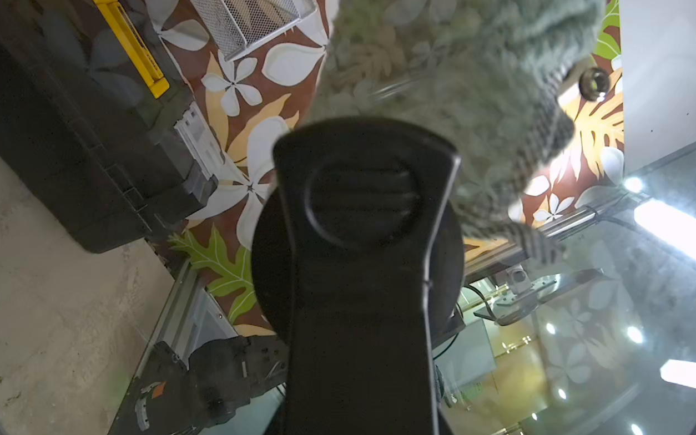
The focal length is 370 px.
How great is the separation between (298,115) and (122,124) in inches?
11.51

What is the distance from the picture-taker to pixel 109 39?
426 mm

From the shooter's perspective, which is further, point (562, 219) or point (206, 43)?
point (562, 219)

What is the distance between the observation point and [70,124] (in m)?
0.432

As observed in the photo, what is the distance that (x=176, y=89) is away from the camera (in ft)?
1.788

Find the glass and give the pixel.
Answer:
(462, 28)

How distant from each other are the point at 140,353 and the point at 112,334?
52 mm

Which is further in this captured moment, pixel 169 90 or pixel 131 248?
pixel 131 248

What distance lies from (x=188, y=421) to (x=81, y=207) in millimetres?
284

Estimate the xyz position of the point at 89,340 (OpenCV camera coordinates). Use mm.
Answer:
(-314, 140, 469)

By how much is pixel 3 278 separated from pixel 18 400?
11.7 centimetres

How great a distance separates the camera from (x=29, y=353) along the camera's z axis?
0.394 meters

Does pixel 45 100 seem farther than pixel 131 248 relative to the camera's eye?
No

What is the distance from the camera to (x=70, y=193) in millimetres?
474

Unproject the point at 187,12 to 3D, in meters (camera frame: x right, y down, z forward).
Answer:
(-0.249, -0.301, 0.589)

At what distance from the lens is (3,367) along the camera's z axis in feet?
1.197

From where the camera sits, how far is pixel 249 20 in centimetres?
60.0

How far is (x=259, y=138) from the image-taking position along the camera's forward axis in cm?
67.6
